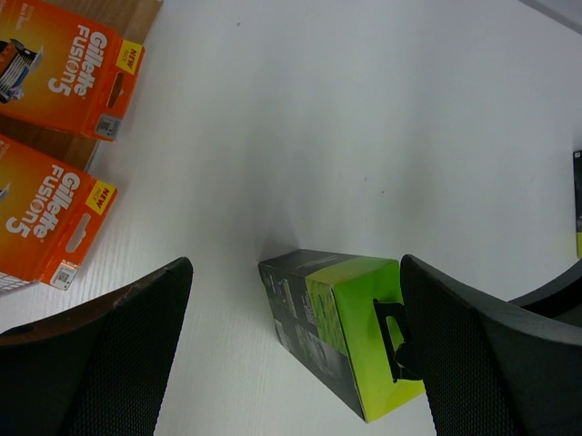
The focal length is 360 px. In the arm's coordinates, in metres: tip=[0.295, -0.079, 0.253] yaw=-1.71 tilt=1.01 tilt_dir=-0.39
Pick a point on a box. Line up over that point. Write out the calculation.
Box: pixel (55, 206)
Where the gripper would land: (210, 255)
Gap right in the picture ≈ -0.134 m
Gap up in the picture ≈ 0.042 m
Picture right, in the arm's axes = (cos(yaw), sin(yaw)) = (cos(-1.71), sin(-1.71)) = (-0.139, -0.990)
Picture up, in the arm's axes = (-sin(yaw), cos(yaw)) = (0.990, -0.139)
Move = gap right × picture right + gap up × picture up = -0.134 × (-0.139, -0.990) + 0.042 × (0.990, -0.139) = (0.060, 0.127) m
New position = tip + move = (0.295, -0.079) + (0.060, 0.127) = (0.355, 0.048) m
Distance to move = √(0.060² + 0.127²) = 0.140 m
Lined up before moving (within 0.02 m)? 0.140 ≥ 0.02, so no
